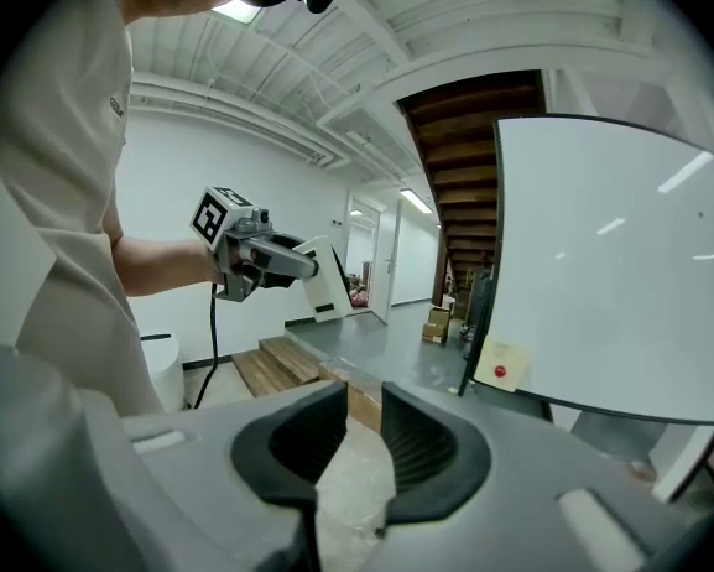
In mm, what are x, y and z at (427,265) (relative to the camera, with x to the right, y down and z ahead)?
(1963, -575, 4979)

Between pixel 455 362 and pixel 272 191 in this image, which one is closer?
pixel 455 362

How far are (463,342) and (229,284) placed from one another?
105.12 inches

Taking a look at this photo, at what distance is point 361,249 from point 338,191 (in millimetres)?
1748

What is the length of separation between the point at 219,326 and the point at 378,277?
8.325ft

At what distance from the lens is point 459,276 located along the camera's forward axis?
3.066 m

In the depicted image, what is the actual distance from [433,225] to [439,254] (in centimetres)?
264.0

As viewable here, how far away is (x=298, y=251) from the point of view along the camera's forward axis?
0.245 meters

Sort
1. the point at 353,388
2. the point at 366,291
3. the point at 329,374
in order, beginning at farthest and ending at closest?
the point at 366,291 → the point at 329,374 → the point at 353,388

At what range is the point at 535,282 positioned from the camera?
1.295 ft

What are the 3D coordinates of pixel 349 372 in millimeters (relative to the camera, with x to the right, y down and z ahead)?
(-64, 710, 1453)

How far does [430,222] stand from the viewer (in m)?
4.757

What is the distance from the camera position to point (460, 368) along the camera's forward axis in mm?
1565

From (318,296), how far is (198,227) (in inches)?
7.69

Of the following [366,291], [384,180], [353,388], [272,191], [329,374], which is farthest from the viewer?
[366,291]

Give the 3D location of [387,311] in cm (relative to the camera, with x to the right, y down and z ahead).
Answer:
(51.0, 41.9, 302.7)

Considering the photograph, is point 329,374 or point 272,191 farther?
point 272,191

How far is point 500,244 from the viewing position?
46.3 cm

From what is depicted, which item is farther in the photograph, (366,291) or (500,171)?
(366,291)

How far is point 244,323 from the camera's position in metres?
1.909

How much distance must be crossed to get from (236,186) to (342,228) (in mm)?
1596

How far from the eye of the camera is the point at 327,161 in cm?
222.6

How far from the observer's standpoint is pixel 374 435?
1.123 metres
